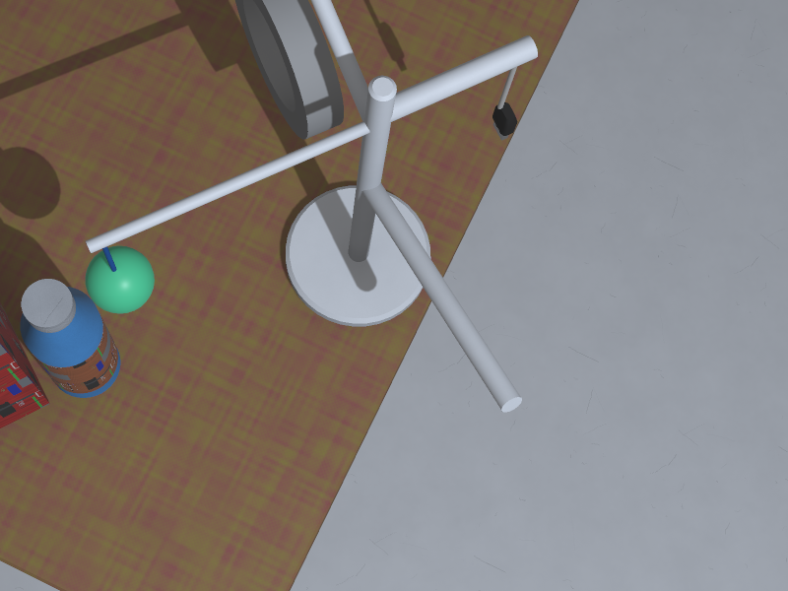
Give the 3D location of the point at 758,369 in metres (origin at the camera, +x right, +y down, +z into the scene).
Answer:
(0.492, 0.100, 1.832)

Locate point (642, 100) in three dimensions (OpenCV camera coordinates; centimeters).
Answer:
(35.4, -27.7, 193.3)

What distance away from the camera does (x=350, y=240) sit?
0.946 meters

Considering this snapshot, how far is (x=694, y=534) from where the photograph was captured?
1.763m

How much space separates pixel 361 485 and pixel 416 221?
32.39 inches

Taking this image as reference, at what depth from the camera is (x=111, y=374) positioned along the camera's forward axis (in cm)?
93.3

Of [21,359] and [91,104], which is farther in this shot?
[91,104]

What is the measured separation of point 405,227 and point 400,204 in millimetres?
175

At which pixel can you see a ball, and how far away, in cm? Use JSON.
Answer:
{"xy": [121, 282], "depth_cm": 76.8}

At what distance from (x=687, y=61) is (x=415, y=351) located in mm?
588

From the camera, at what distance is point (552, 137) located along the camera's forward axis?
1907 mm

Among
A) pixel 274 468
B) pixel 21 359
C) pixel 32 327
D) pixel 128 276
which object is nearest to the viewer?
pixel 128 276

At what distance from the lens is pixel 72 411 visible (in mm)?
943

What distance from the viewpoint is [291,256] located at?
38.23 inches

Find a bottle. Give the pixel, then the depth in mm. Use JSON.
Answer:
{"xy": [69, 338], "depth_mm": 828}

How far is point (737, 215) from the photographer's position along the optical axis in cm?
189.3

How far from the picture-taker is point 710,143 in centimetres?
192.1

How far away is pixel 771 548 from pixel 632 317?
350mm

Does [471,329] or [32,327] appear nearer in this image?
[471,329]
